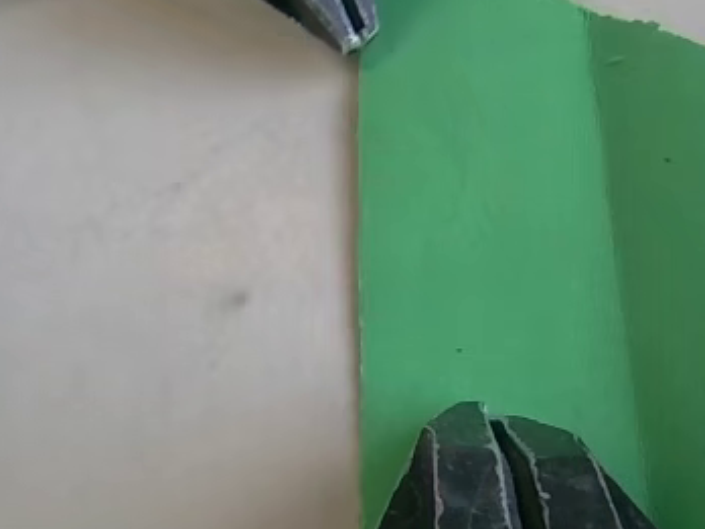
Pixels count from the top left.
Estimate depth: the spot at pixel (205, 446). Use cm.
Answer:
10.8
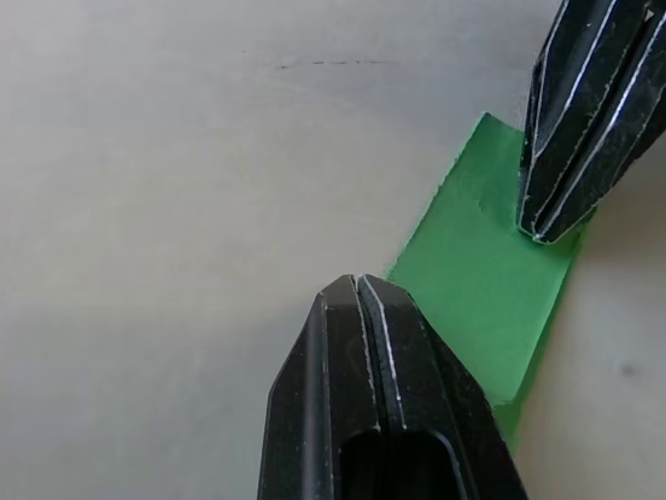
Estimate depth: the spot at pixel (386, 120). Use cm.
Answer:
13.4
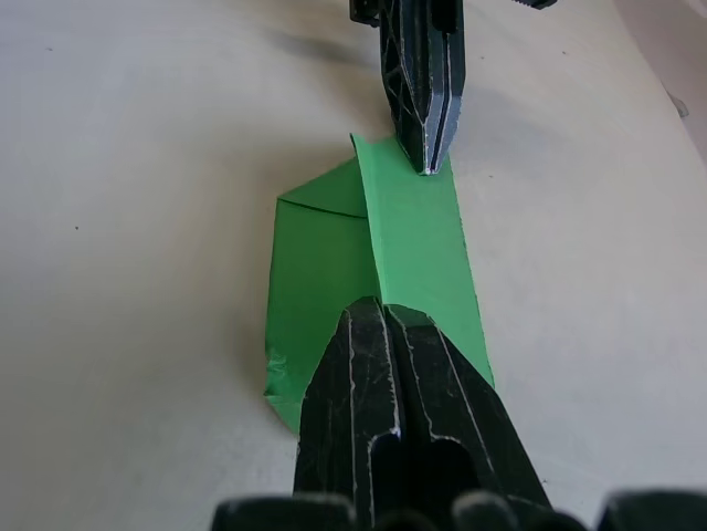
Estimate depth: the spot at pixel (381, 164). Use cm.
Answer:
16.1
